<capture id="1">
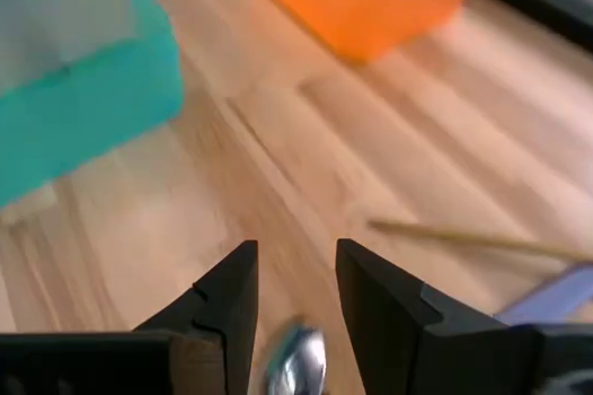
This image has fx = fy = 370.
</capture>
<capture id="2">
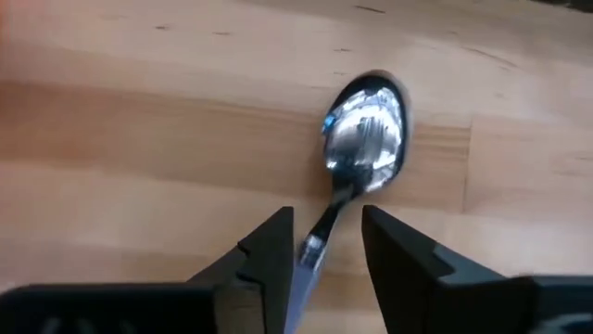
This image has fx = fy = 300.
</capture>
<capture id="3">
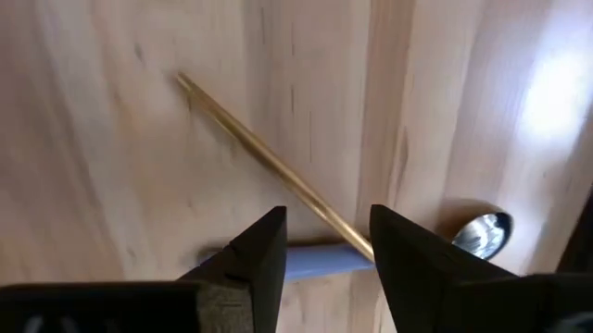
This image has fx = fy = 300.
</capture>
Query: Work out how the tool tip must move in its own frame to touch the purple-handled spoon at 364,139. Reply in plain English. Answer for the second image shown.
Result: 0.5 inches right, 1.0 inches up and 0.7 inches forward to reach the purple-handled spoon at 364,139.
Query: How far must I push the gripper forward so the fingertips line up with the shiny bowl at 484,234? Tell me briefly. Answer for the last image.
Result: 2.0 inches.
